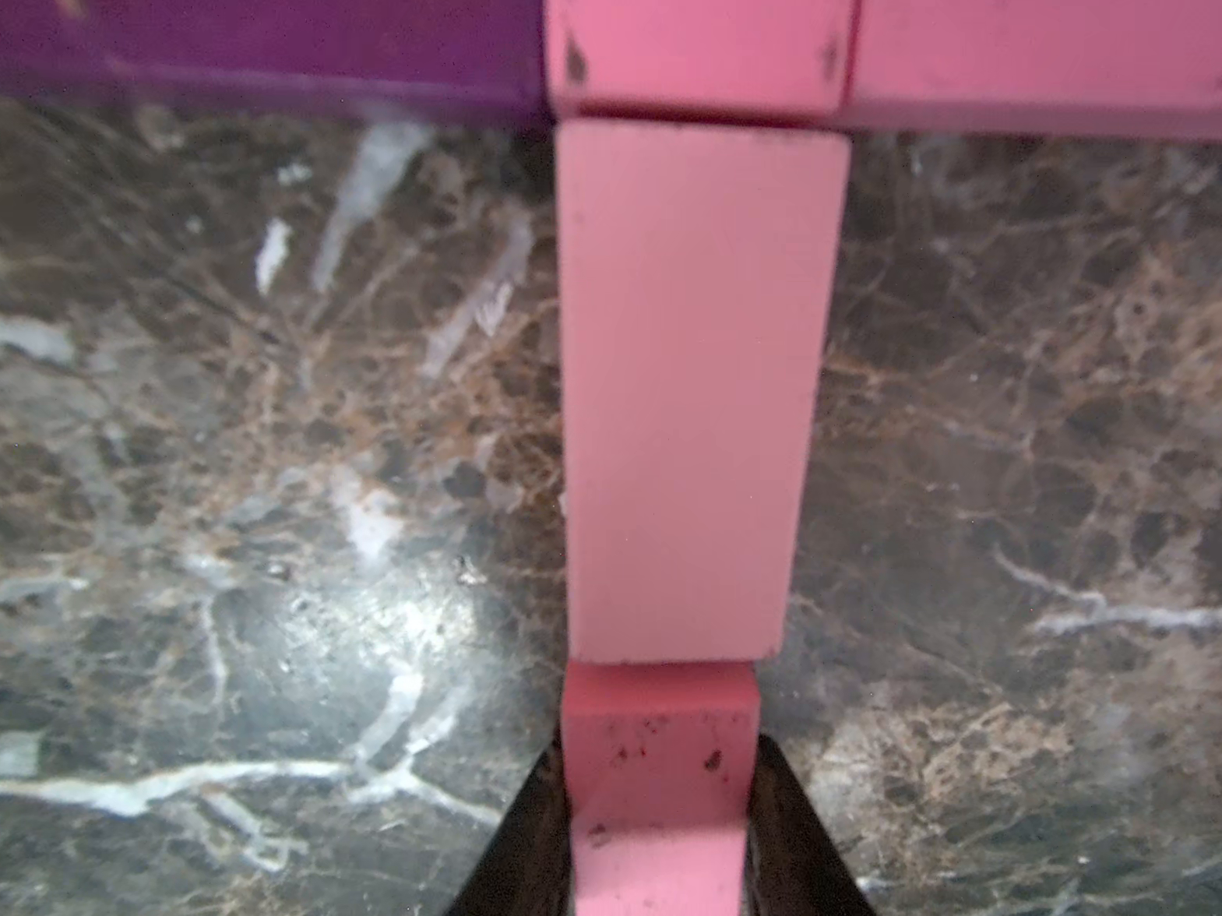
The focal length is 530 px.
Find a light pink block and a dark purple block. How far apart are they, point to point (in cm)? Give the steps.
Light pink block: pixel (705, 47), depth: about 4.9 cm
Dark purple block: pixel (362, 47), depth: about 4.8 cm
Offset across the image: about 3.1 cm
Depth offset = 4.9 - 4.8 = 0.1 cm
Total distance = sqrt(offset across the image^2 + depth offset^2) = sqrt(3.1^2 + 0.1^2) = 3.1 cm
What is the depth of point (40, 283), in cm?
6.4
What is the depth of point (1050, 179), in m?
0.070
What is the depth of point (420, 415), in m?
0.073
